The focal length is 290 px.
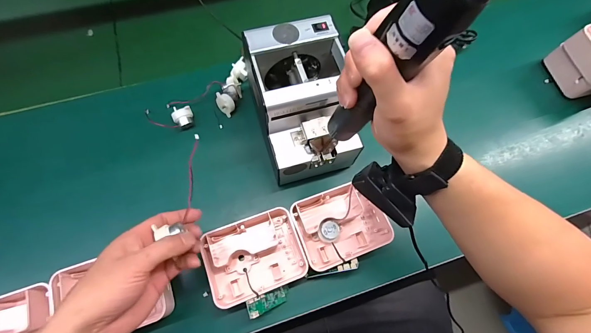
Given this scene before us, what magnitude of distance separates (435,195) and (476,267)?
0.096m

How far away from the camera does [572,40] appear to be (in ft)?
1.674

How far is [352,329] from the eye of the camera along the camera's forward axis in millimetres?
504

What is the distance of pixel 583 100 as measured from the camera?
0.546 metres

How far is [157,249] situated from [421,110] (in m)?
0.258

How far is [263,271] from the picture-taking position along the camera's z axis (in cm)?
42.0

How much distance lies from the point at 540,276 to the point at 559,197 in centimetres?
32.7

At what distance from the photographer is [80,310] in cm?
23.9

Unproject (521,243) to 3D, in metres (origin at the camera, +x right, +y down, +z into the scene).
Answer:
(0.199, 0.067, 0.259)

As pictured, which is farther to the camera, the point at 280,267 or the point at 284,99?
the point at 280,267

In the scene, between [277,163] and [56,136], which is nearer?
[277,163]

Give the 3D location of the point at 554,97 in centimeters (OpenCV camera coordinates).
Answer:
(48.8, -13.0, 55.5)

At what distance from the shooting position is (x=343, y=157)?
18.07 inches

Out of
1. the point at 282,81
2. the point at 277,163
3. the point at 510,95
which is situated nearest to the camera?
the point at 277,163

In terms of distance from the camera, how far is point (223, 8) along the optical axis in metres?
0.767

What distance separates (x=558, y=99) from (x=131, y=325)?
2.486 feet

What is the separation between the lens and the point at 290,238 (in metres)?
0.439

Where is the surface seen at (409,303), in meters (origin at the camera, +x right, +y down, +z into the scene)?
(0.198, 0.239, 0.513)

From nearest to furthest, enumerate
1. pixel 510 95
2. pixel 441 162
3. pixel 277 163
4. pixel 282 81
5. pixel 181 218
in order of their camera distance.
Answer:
pixel 441 162, pixel 181 218, pixel 277 163, pixel 282 81, pixel 510 95

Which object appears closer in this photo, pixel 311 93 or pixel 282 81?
pixel 311 93

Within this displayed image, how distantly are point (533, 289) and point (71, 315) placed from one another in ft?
1.312

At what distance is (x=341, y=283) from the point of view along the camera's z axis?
433 mm

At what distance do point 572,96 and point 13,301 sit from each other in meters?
0.942
